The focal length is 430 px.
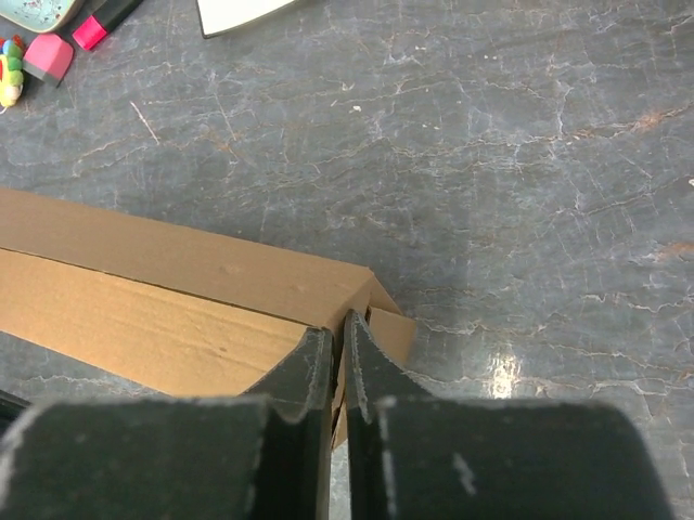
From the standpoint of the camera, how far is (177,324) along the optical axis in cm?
16.3

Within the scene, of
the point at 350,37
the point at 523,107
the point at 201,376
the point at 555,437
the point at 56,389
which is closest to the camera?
the point at 555,437

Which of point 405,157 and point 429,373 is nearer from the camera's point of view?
point 429,373

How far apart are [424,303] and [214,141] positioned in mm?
257

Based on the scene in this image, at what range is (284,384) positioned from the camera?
8.5 centimetres

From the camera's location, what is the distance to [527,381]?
0.314 m

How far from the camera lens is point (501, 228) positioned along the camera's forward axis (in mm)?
334

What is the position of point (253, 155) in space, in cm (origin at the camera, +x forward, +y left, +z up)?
(40.3, 8.8, 10.1)

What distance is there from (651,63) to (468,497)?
0.407m

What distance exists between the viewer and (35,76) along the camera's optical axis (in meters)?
0.496

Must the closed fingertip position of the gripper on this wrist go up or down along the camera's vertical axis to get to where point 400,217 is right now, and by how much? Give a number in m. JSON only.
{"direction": "up", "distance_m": 0.058}

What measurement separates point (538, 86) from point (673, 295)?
189 millimetres

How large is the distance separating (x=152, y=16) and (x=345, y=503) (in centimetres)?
52.4

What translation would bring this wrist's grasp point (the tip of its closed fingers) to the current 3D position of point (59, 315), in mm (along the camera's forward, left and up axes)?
(42, 129, -4)

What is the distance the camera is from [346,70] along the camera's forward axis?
0.389m

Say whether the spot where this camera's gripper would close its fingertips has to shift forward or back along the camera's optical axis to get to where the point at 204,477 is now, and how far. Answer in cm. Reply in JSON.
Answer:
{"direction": "back", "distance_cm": 11.7}

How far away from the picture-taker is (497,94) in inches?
13.78

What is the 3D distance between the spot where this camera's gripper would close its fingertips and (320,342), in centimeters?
3.6

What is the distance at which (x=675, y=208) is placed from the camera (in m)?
0.304

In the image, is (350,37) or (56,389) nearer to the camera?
(350,37)

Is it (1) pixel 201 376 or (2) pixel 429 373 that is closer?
(1) pixel 201 376

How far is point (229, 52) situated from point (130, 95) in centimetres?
12.2

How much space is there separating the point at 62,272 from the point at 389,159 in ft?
0.857

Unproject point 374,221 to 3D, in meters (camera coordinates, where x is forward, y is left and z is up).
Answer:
(0.362, -0.025, 0.034)

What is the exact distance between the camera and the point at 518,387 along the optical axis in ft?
1.033

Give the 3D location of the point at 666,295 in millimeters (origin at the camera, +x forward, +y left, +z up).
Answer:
(298, -228, -24)

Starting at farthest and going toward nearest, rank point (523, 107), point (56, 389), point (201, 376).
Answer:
point (56, 389) → point (523, 107) → point (201, 376)
